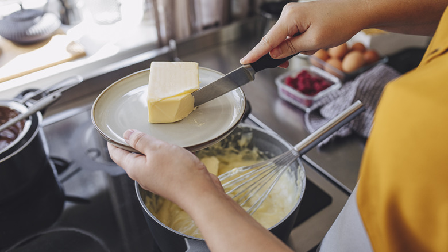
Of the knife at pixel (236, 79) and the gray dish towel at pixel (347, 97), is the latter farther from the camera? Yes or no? Yes.
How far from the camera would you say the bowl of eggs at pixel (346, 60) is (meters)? 1.028
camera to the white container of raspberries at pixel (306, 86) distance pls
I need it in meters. 0.982
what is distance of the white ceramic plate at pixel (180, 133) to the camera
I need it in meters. 0.625
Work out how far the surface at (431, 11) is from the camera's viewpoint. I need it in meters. 0.665
